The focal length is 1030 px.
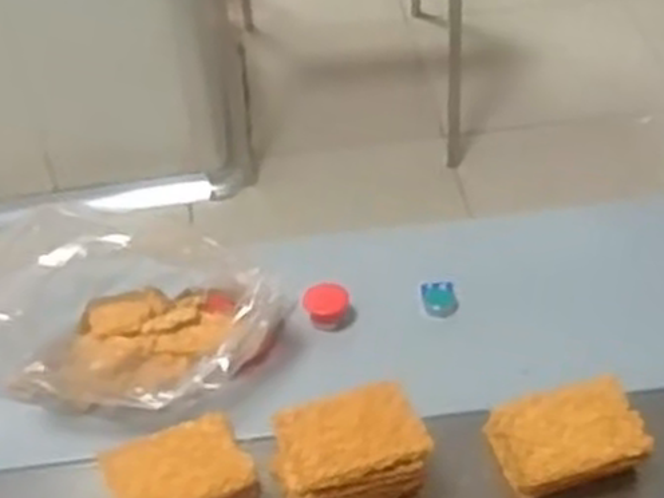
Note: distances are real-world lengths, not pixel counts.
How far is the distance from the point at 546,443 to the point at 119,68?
1677mm

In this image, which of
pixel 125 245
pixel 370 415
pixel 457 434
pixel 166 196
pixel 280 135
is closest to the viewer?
pixel 370 415

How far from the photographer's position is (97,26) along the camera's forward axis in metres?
2.124

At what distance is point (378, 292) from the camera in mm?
928

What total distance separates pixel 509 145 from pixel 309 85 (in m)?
0.640

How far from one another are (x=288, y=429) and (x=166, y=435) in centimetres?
9.2

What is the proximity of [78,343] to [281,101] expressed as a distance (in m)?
1.966

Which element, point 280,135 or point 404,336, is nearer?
point 404,336

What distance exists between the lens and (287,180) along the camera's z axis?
7.929 feet

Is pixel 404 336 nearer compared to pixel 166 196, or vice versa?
pixel 404 336

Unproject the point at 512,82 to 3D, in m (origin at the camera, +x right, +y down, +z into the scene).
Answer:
(0.482, -0.442, 2.772)

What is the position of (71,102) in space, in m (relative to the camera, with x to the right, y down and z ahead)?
(-0.541, -0.301, 2.192)

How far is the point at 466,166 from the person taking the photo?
2435mm

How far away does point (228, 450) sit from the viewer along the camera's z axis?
0.684 meters

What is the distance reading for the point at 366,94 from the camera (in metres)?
2.842

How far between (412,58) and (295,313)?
205.0 centimetres

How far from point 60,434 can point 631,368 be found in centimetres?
47.8

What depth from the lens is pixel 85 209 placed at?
2297 millimetres

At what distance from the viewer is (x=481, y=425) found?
73.3 centimetres

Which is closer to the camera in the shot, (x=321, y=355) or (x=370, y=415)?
(x=370, y=415)

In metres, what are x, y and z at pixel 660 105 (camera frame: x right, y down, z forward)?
(0.806, -0.350, 2.525)

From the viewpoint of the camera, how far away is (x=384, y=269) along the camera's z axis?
945 mm

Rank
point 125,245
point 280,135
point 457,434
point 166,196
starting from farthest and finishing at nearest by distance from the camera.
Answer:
1. point 280,135
2. point 166,196
3. point 125,245
4. point 457,434
